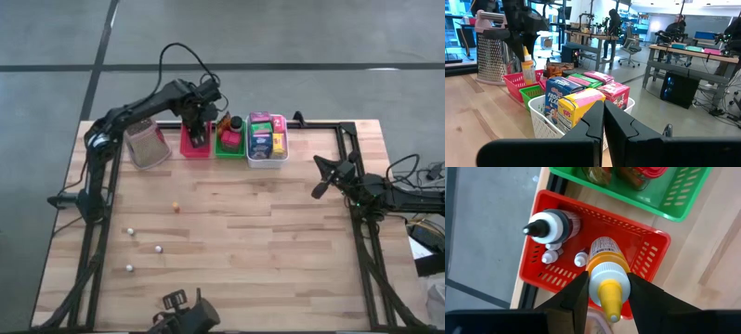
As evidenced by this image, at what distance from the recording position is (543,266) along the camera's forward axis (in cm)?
21.9

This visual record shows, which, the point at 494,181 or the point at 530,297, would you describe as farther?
the point at 494,181

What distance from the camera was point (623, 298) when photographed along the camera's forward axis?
9.3cm

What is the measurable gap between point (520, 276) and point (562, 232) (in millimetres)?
94

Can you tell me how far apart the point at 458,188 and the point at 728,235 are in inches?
60.92

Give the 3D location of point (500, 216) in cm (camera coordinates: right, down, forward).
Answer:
(-69.2, -25.9, 109.7)

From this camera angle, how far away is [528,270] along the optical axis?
0.195 m

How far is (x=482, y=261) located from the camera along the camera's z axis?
1.199 m

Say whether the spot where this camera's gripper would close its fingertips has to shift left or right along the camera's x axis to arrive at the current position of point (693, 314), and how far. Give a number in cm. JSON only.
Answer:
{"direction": "right", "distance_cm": 1.9}

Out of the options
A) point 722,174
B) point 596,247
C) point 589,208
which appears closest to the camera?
point 596,247

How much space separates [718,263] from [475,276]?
1.570m

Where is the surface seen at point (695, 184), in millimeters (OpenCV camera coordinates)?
(100, -67, 147)

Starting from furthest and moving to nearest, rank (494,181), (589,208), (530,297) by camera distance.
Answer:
(494,181)
(530,297)
(589,208)

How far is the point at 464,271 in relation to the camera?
1242 millimetres

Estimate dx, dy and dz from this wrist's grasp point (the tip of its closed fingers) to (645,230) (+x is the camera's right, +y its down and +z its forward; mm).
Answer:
(47, -43, 57)

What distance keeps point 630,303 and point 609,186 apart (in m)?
0.163

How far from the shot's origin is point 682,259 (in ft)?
0.711

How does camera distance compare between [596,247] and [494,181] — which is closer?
[596,247]

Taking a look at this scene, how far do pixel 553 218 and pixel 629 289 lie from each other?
8.4cm

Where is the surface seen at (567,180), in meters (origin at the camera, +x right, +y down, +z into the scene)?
(-0.037, -0.101, 0.210)

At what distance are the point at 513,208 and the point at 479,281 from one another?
27.68 inches

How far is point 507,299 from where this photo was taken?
4.111 ft

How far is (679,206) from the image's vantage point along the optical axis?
162 mm

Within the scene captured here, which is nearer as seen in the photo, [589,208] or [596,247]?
[596,247]

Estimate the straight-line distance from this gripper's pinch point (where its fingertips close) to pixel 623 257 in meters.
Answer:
0.020

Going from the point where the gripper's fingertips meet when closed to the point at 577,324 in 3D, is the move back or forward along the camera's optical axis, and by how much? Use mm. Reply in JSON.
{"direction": "back", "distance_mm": 41}

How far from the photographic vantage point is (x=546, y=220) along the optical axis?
12.7 centimetres
